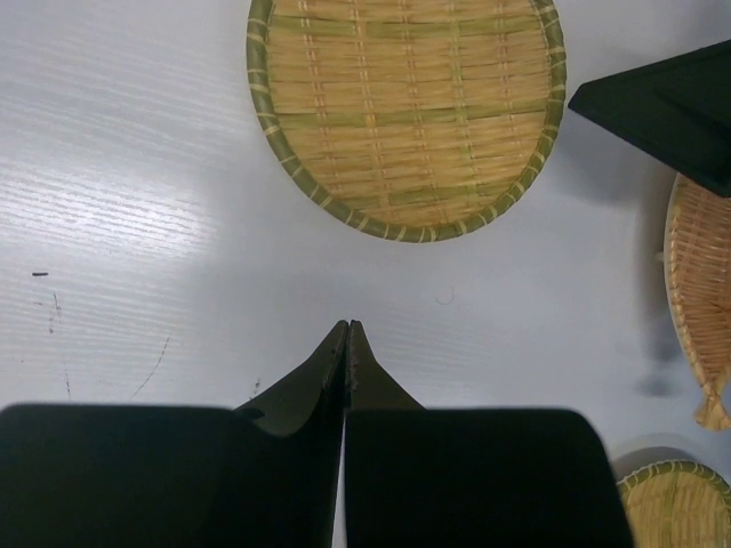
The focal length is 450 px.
What is the Euclidean distance between the round bamboo tray seen at column 406, row 109 and the surface at column 21, row 150? If it isn't there, say 'n/a'.
188mm.

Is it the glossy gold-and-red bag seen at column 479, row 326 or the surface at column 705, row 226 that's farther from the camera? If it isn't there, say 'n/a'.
n/a

Estimate how far the surface at column 703, row 144 lies from the surface at column 160, row 164 in the physical scene.
248mm.

I wonder if the surface at column 581, row 37 is further away from the camera than the surface at column 102, row 159. Yes or no?
Yes.

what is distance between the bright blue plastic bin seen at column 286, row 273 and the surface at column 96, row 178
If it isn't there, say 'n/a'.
n/a

